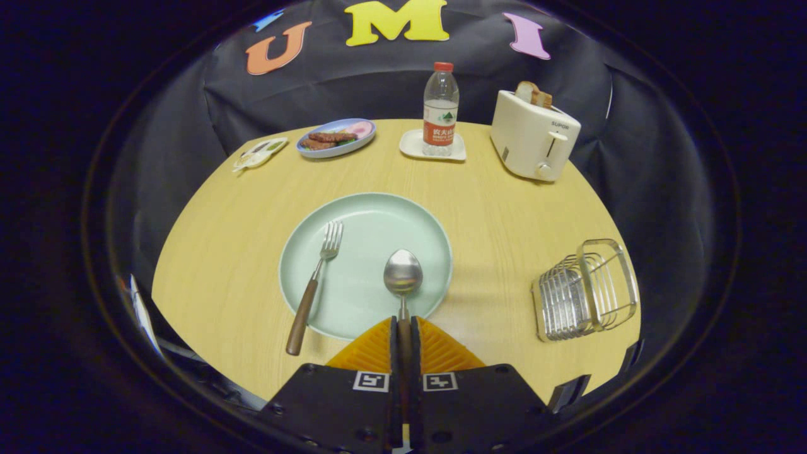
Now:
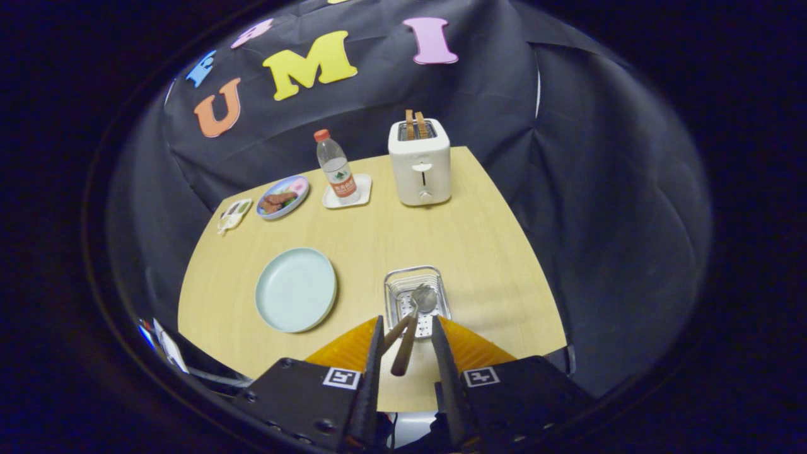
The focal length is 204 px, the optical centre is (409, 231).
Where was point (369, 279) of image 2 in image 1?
[488, 254]
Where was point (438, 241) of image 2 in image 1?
[555, 221]
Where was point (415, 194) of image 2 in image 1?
[534, 164]
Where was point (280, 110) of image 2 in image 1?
[349, 55]
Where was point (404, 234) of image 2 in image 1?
[519, 206]
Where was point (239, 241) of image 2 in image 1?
[260, 183]
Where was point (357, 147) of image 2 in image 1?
hidden
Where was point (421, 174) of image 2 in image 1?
[551, 143]
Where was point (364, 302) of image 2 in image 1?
[484, 288]
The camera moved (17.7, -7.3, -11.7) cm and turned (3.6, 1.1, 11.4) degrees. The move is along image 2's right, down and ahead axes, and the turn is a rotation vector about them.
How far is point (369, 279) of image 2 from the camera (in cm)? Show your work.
Same point in image 1: (488, 254)
Lens distortion: too large to triangulate
Depth ≈ 36.5 cm
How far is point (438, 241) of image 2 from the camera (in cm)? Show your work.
Same point in image 1: (555, 221)
Lens distortion: too large to triangulate
Depth ≈ 40.2 cm
